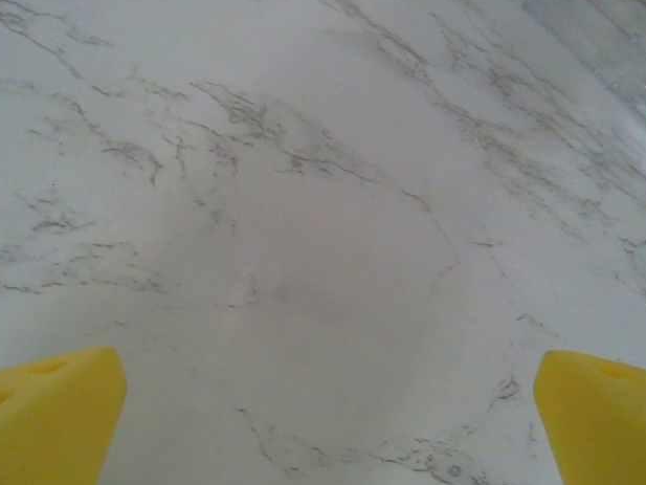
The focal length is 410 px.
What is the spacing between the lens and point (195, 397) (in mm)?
141

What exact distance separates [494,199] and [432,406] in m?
0.121

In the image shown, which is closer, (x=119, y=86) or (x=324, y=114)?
(x=119, y=86)

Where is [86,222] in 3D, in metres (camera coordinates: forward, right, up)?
(0.156, -0.090, 0.008)

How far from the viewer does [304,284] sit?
0.172m

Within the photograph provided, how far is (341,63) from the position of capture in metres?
0.237

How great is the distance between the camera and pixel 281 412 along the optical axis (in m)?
0.148

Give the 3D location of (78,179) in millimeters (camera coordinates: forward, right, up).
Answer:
(162, -97, 25)

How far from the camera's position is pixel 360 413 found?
0.156 meters

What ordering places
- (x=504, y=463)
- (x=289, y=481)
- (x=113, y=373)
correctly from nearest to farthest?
(x=113, y=373) → (x=289, y=481) → (x=504, y=463)

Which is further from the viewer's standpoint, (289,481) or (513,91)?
(513,91)

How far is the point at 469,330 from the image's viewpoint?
7.32 inches

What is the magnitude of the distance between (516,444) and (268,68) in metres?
0.214

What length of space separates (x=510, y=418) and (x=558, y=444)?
96 mm

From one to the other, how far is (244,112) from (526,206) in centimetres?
16.3

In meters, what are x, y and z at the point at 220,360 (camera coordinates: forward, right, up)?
(0.149, -0.037, -0.043)

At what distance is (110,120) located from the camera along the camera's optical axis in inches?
6.99

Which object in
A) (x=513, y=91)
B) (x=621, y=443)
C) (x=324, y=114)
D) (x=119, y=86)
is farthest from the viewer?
(x=513, y=91)

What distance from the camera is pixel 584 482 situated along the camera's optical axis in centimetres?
7.8

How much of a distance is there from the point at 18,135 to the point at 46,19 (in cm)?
6.8

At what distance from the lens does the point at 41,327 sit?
0.137m

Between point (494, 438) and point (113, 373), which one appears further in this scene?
point (494, 438)

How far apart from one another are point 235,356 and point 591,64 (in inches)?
14.01
